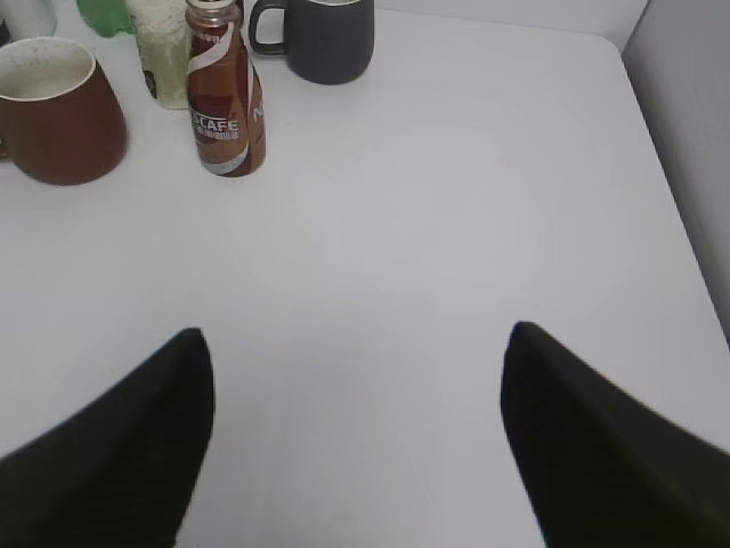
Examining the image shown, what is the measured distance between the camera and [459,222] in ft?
1.500

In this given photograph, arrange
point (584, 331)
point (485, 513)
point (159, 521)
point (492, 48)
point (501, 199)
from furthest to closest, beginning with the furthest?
1. point (492, 48)
2. point (501, 199)
3. point (584, 331)
4. point (485, 513)
5. point (159, 521)

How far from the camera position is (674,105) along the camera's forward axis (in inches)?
21.66

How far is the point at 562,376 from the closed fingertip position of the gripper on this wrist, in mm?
44

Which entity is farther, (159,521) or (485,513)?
(485,513)

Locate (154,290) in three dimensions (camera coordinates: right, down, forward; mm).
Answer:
(-148, 26, 391)

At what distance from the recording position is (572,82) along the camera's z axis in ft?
1.927

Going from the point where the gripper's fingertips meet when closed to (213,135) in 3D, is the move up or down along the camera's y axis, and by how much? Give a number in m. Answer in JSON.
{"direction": "up", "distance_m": 0.114}

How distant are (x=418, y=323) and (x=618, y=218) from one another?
0.690 ft

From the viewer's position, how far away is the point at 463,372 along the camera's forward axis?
1.240 ft

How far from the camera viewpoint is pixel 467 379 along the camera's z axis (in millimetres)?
375

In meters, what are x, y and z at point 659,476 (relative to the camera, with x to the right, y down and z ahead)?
(0.035, 0.026, 0.067)

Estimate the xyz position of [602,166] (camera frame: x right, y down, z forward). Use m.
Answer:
(0.215, -0.080, 0.515)

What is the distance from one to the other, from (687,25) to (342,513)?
0.533 meters

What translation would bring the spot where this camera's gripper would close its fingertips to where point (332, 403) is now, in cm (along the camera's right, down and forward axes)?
(-2.1, 7.0, 23.5)

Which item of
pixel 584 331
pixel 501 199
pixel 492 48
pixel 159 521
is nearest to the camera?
pixel 159 521

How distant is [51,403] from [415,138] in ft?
1.150

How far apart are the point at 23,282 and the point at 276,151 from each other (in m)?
0.215

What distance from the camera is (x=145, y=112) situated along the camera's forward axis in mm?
499

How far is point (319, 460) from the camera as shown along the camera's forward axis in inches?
13.19

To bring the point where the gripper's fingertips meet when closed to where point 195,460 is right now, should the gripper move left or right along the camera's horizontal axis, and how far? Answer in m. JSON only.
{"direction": "left", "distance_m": 0.032}

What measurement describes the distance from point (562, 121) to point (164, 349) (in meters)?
0.518

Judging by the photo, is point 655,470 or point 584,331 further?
point 584,331

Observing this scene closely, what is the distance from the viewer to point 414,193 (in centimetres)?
47.1

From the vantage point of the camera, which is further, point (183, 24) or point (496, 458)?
point (183, 24)

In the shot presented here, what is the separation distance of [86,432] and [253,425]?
0.276m

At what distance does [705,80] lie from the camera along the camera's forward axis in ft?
1.656
